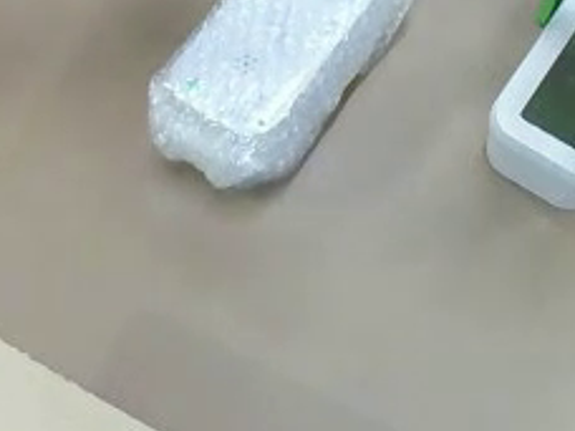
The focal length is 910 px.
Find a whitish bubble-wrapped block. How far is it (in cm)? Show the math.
Location: (243, 102)
Edge pixels: (219, 2), (342, 94)
Apparent size = sqrt((342 - 219)^2 + (94 - 2)^2) = 154 px
Actual size: about 8.5 cm
Distance from the camera = focal length * actual size / apparent size = 910 * 8.5 / 154 = 50.2 cm
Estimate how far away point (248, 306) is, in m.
0.479
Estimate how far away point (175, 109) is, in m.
0.475
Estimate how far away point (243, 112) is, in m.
0.467
